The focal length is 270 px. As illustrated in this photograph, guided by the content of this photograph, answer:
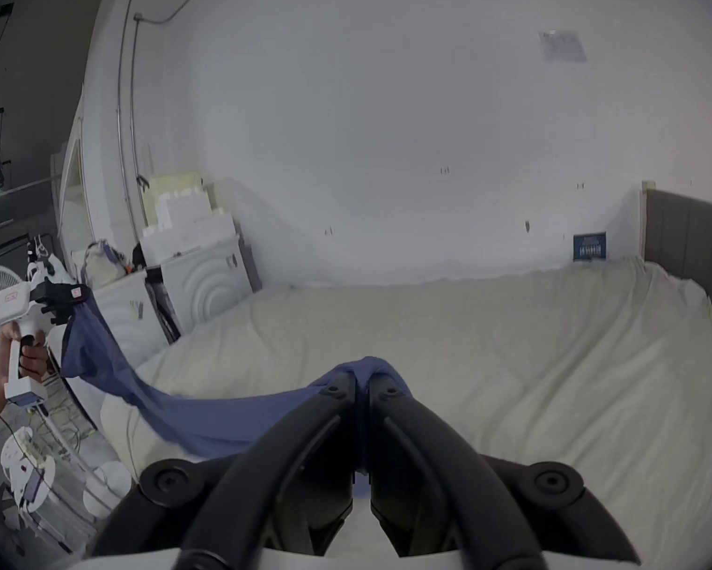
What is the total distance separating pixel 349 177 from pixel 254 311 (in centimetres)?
78.2

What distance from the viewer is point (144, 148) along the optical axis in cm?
151.2

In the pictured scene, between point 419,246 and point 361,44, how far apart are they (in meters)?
1.05

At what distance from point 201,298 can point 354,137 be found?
1.14 meters

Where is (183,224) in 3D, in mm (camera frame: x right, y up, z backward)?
(-932, 306, -1214)

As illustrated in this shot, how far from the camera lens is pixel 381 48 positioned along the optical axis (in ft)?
2.93

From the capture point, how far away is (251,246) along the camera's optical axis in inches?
65.72

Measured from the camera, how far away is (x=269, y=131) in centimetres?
129.5

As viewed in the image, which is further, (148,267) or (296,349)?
(148,267)

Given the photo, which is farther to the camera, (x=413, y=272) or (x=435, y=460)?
(x=413, y=272)

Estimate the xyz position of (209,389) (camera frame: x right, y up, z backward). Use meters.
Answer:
(-0.426, -0.314, -0.671)

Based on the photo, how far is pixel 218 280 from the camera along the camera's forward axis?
138.7cm

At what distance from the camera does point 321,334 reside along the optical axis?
2.867ft

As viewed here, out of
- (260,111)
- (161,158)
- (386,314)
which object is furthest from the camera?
(161,158)

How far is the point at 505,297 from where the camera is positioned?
80.8 centimetres

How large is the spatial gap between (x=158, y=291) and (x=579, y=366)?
161.5 cm

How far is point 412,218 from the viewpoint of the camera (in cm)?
117.6

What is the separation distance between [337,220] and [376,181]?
29.5 cm

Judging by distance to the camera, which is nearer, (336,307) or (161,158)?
(336,307)

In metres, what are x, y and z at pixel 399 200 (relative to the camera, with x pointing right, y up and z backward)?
(0.198, 0.387, -1.169)

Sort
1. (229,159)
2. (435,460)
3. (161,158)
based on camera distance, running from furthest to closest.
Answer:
1. (161,158)
2. (229,159)
3. (435,460)

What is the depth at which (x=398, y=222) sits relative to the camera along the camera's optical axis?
47.68 inches

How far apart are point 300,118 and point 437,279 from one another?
1073 mm
